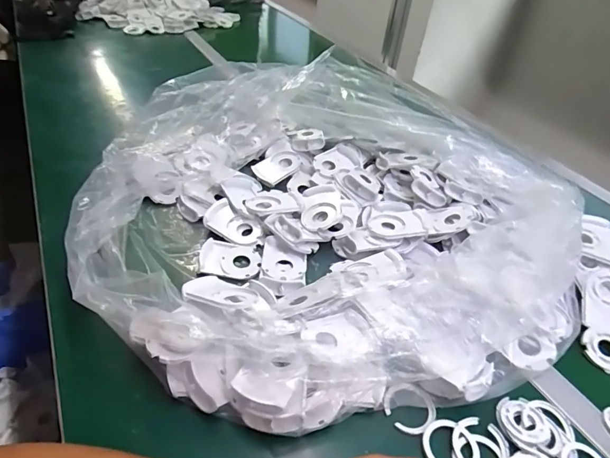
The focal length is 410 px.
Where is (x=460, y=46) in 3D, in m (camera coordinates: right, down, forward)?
(0.752, -0.885, 1.974)

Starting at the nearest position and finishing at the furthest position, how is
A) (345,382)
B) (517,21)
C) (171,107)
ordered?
(345,382), (171,107), (517,21)

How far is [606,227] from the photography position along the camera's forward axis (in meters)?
0.58

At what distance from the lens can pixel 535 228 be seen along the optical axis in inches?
19.70

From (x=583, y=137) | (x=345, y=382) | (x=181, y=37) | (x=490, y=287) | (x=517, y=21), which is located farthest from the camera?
(x=583, y=137)

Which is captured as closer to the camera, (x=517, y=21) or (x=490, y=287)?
(x=490, y=287)

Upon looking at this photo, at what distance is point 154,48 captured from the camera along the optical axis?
1.30 m

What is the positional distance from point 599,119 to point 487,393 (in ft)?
6.88

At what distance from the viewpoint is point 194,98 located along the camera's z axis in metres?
0.77

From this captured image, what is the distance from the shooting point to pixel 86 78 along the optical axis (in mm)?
1010

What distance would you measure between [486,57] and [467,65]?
0.294 ft

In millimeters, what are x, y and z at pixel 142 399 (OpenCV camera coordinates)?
(-169, 177, 424)

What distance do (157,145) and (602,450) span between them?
0.66m

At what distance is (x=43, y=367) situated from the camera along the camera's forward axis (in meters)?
0.81

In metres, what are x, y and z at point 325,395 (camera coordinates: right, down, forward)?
(0.019, 0.153, 0.375)

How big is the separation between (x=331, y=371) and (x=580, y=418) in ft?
0.89

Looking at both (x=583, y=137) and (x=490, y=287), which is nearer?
(x=490, y=287)

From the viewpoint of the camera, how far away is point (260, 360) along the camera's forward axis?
0.38m

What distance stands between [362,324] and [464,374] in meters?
0.11

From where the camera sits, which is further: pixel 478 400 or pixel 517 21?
pixel 517 21

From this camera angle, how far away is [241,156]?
0.74 m

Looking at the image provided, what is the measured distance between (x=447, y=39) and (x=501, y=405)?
1.93 meters

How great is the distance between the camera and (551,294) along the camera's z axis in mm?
456
